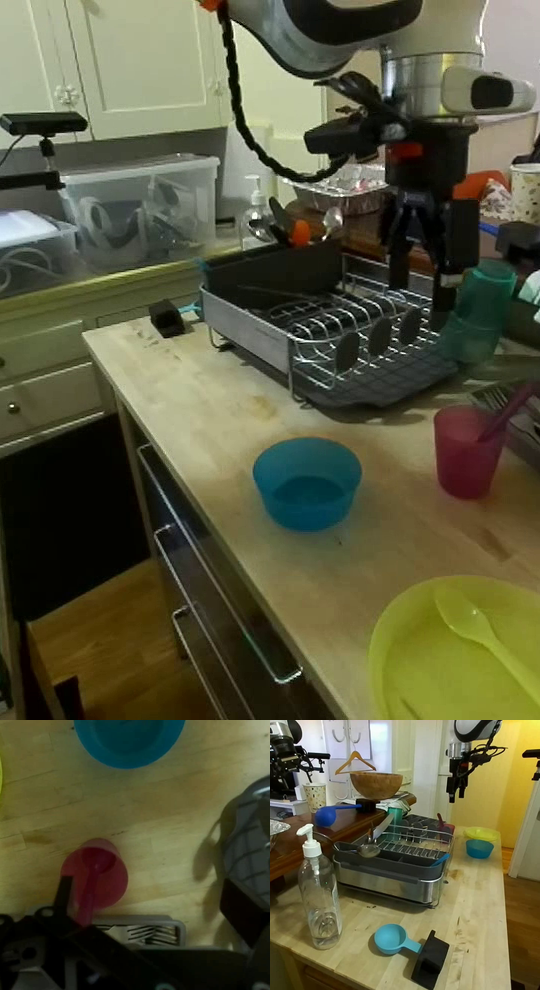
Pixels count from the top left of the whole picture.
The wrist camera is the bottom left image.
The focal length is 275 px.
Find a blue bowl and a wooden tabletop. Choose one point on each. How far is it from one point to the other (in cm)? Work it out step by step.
Blue bowl: at (129, 743), depth ≈ 33.9 cm
Wooden tabletop: at (171, 809), depth ≈ 36.1 cm
Gap across the image ≈ 9.8 cm
Depth gap = 36.1 − 33.9 = 2.2 cm
Distance = √(gap across the image² + depth gap²) = √(9.8² + 2.2²) = 10.0 cm
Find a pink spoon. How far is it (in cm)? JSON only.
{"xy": [90, 884], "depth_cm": 32.1}
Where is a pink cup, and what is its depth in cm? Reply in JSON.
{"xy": [115, 884], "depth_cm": 31.7}
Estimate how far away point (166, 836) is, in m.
0.37
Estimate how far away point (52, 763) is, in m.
0.36
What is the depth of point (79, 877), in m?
0.32
